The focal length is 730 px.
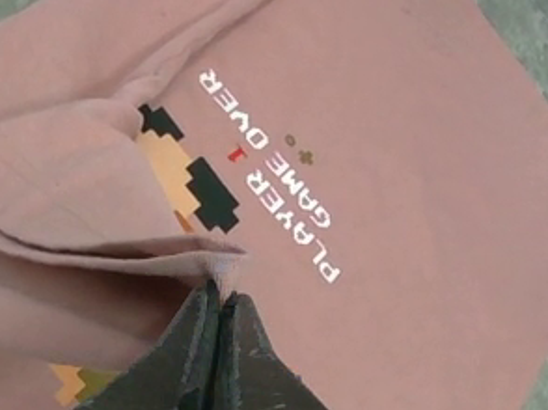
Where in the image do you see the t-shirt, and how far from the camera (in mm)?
(407, 105), 524 mm

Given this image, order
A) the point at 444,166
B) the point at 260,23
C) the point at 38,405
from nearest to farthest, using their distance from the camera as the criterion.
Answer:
1. the point at 38,405
2. the point at 260,23
3. the point at 444,166

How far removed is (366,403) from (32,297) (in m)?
0.198

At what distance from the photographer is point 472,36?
0.608m

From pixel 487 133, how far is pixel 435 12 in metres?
0.105

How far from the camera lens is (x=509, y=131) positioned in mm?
592

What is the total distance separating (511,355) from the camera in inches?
19.71

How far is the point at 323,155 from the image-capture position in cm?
45.6

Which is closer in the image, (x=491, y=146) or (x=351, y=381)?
(x=351, y=381)

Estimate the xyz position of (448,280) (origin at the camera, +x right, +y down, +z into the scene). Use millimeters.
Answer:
(115, 50, 486)

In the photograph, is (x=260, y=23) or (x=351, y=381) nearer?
(x=351, y=381)

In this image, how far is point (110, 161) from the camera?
348mm

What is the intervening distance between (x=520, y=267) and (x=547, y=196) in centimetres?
8.3

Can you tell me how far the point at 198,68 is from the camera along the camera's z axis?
1.381 ft

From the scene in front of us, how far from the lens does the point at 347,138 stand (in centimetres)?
47.4

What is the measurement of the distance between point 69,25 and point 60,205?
10.6 centimetres

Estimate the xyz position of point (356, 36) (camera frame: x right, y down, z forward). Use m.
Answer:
(0.058, -0.118, 0.517)

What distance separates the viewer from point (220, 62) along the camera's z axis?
43.2cm
